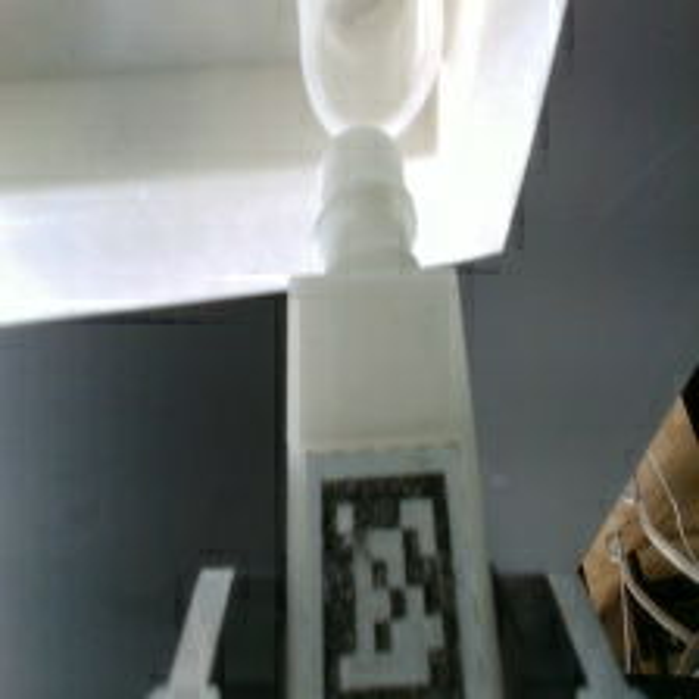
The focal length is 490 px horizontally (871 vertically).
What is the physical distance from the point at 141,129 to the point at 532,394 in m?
0.195

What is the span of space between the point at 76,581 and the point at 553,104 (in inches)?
10.87

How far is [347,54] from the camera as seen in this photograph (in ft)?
0.420

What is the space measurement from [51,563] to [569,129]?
0.276 metres

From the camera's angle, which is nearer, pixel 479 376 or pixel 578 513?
pixel 479 376

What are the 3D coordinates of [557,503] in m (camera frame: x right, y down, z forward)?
(0.130, 0.058, 0.318)

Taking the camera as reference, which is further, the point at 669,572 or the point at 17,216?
the point at 669,572

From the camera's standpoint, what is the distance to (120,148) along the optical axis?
0.128 meters

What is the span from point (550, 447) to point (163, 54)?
0.232 meters

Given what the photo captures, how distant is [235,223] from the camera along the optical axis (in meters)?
0.134

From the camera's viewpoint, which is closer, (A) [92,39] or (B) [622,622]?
(A) [92,39]

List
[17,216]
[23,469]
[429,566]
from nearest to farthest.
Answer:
[429,566] < [17,216] < [23,469]

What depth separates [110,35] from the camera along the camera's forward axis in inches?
5.24

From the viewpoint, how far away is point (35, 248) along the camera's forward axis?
0.419 ft

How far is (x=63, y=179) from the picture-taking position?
12.3 centimetres

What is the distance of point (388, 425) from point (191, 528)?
8.64 inches

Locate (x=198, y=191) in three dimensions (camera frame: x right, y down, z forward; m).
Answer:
(-0.041, -0.022, 0.128)

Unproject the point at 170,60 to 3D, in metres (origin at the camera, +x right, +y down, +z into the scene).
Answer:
(-0.052, -0.045, 0.138)

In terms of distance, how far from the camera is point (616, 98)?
0.171 metres

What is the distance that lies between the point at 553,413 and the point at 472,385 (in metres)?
0.054

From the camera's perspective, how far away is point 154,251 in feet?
0.438

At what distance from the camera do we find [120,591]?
0.291 meters

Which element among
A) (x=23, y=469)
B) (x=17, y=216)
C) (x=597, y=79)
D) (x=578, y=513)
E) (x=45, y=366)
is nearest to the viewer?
(x=17, y=216)
